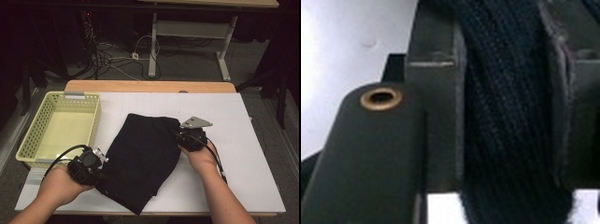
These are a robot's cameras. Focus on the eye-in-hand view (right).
1. need distance the knit at (x=504, y=123) to point (x=353, y=1)
(A) 3.1 inches
(B) 1.5 inches
A
2. Quick check: how far is point (x=403, y=175) from point (x=547, y=149)?
(A) 1.7 inches
(B) 8.5 inches
(C) 3.0 inches
(D) 5.0 inches
A
3. In the actual world, point (x=398, y=121) is how far from point (x=474, y=67)?
(A) 1.2 inches
(B) 0.6 inches
(C) 0.3 inches
A
4. Pick the farther one: point (x=302, y=61) or point (x=547, y=149).
(A) point (x=302, y=61)
(B) point (x=547, y=149)
A
5. From the camera, how far is the knit at (x=504, y=123)?
(A) 5.8 inches
(B) 8.7 inches
(C) 2.5 inches
(D) 3.8 inches
D
6. How far would I have to move to get from point (x=302, y=61) to point (x=456, y=175) in a straight line?
(A) 3.4 inches
(B) 5.9 inches
A
7. Compute the depth of point (x=403, y=175) in camera coordinates.
(A) 2.4 inches
(B) 1.3 inches
A
8. whether point (x=456, y=175) is farther from the viewer than point (x=353, y=1)
(A) Yes
(B) No
B
